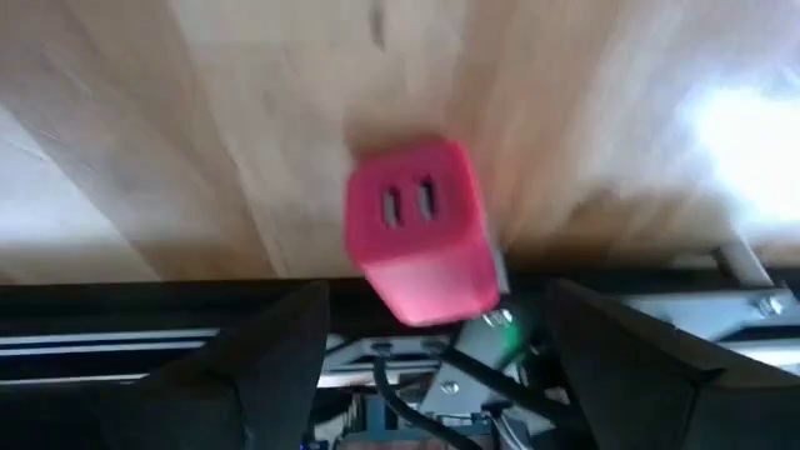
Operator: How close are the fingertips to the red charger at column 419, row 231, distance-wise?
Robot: 21 millimetres.
